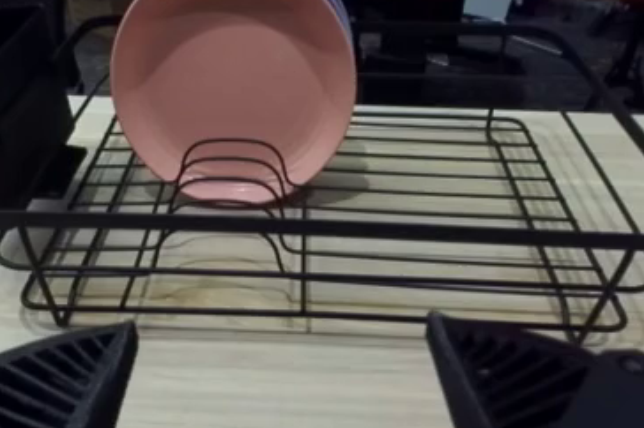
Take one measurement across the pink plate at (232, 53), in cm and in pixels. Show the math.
True span ≈ 17.6 cm
Edges: (112, 81), (354, 81)
Span in the image = 354 - 112 = 242 px
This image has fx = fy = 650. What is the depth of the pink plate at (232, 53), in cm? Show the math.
Depth = focal length × true span / span in the image = 650 × 17.6 / 242 = 47.3 cm
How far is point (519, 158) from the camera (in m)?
0.56
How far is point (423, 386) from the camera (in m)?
0.37
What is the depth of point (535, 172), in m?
0.54
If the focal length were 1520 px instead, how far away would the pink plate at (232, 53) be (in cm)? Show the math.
Depth = focal length × true span / span in the image = 1520 × 17.6 / 242 = 110.5 cm
